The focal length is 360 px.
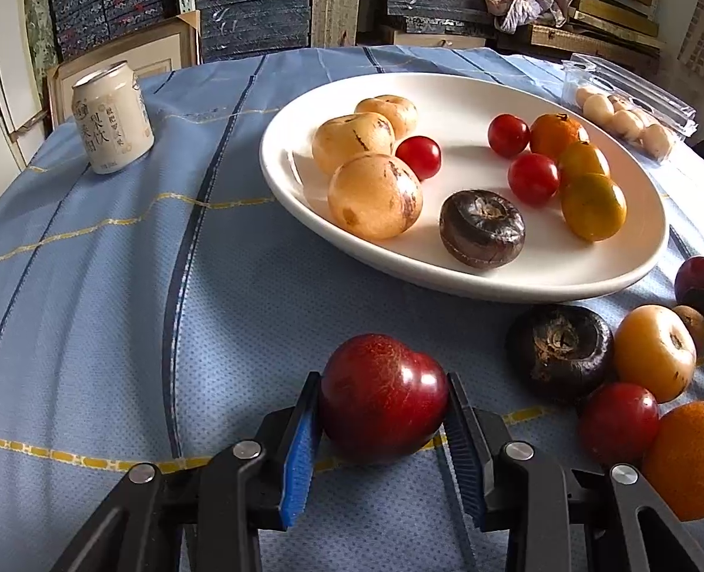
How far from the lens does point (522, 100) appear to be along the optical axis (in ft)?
0.858

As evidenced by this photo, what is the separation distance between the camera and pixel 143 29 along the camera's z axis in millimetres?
851

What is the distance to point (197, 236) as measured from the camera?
194 mm

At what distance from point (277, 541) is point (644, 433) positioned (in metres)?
0.130

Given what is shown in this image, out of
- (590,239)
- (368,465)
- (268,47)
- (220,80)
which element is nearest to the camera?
(368,465)

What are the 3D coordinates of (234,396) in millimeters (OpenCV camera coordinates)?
(-46, 42, 131)

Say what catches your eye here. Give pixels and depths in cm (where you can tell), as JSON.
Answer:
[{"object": "orange", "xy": [691, 458]}, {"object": "yellow melon", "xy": [654, 352], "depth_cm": 10.0}, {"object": "tomato", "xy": [618, 423], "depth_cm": 9.1}, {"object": "dark brown fruit", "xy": [481, 227], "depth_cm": 14.7}, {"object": "dark red plum", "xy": [383, 399], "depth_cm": 9.4}, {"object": "white oval plate", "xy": [636, 255], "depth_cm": 14.1}]

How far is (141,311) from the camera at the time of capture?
0.512ft

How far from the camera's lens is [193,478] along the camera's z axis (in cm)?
7.2

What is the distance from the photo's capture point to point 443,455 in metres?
0.114

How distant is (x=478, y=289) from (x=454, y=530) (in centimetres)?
8.3

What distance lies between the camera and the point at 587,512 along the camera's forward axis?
0.056 m

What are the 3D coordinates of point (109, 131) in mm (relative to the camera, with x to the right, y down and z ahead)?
(-201, -124, 226)

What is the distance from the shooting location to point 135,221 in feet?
0.670

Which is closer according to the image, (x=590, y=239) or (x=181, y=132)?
(x=590, y=239)

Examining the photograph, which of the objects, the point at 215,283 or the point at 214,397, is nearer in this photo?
the point at 214,397

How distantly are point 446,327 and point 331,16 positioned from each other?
4.226 feet

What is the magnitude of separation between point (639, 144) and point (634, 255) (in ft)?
0.902
